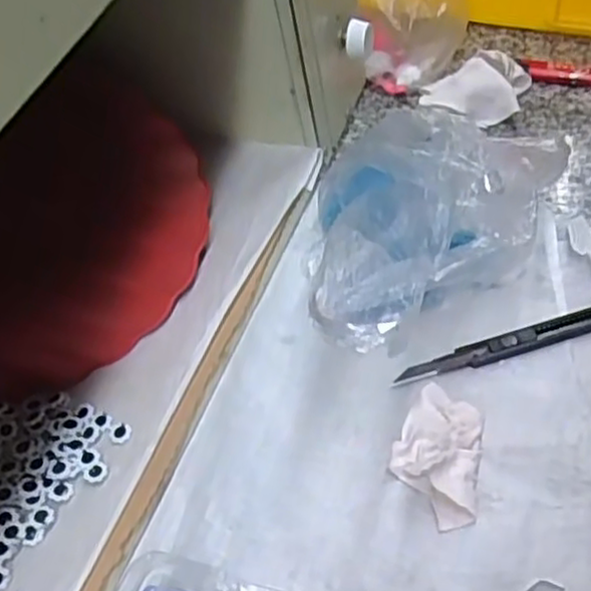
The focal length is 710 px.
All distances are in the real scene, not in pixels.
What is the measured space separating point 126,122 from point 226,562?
0.26 meters

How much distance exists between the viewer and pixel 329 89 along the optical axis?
1.833 feet

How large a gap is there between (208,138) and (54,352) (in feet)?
0.69

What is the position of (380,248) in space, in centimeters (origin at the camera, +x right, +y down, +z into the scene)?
(4.9, -2.5, 40.1)

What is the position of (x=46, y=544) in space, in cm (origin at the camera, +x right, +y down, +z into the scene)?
(-12.6, 13.0, 38.1)

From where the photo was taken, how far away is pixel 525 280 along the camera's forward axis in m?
0.46

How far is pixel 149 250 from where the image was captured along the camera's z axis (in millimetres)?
452

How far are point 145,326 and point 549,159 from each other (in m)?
0.27

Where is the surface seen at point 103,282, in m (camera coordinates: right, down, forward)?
(-0.108, -0.005, 0.442)

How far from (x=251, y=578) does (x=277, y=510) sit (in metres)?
0.04

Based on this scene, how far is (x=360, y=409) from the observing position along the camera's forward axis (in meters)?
0.41

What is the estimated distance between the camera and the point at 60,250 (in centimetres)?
42.9

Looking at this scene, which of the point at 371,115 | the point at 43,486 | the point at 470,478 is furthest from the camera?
the point at 371,115

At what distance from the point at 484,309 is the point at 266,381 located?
142mm

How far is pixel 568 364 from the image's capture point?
41.2cm

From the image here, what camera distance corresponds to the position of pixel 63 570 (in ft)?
1.22

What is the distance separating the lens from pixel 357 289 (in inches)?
14.33

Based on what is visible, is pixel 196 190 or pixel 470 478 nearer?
pixel 470 478

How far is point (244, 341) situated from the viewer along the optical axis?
0.46m

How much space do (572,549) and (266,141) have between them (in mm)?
362

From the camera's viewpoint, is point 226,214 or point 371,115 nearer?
point 226,214

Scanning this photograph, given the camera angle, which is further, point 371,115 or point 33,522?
point 371,115

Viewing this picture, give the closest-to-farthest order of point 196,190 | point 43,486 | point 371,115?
point 43,486 < point 196,190 < point 371,115
